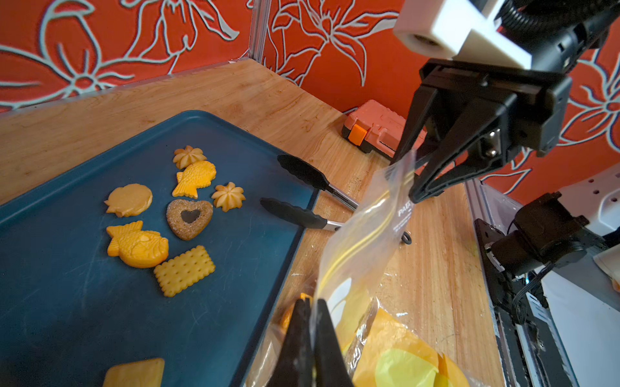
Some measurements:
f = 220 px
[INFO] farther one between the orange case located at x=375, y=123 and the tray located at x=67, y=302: orange case
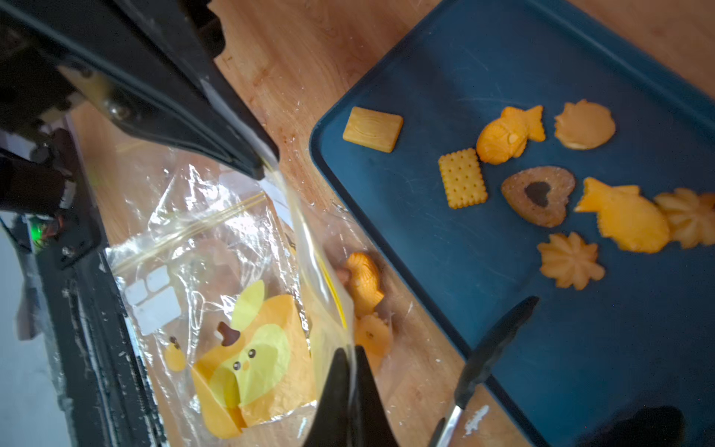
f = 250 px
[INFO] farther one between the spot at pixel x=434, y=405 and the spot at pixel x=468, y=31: spot at pixel x=468, y=31
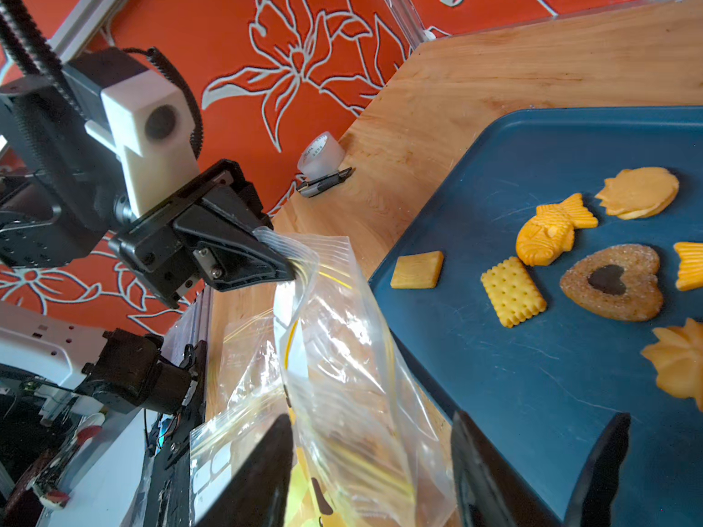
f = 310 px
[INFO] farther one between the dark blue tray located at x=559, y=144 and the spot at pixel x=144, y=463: spot at pixel x=144, y=463
